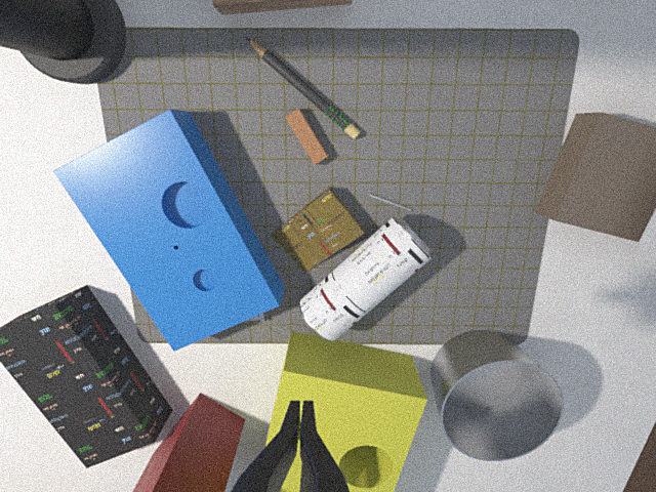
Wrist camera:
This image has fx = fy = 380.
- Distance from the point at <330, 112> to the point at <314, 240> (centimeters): 12
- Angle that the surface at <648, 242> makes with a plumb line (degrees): 30
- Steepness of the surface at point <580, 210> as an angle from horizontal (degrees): 0
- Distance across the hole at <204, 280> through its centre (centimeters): 2
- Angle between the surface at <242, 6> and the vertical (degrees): 2
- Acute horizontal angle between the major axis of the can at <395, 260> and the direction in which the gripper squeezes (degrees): 44
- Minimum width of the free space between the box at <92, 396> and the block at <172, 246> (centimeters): 7
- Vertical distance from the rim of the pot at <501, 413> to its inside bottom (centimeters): 7
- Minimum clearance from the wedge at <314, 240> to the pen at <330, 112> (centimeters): 5
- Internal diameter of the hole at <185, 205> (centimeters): 4
